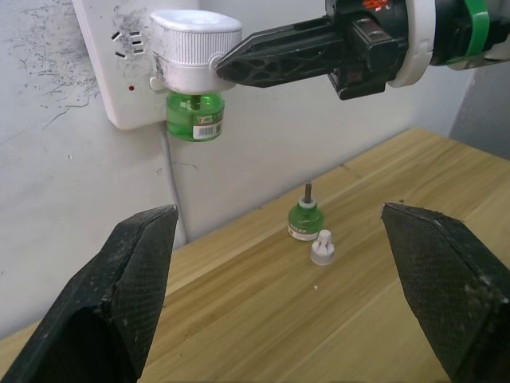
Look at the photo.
Would the bottle cap at <323, 247> go between two walls 1 centimetre apart?

Nope.

How much does the bottle cap at <323, 247> measure along its longest side? (in centimeters) Roughly is fine. Tell me briefly.

Somewhere around 4 centimetres.

Distance of the bottle cap at <323, 247> from the lens? (in centimeters) Roughly is fine. Tell me briefly.

Looks like 37 centimetres.

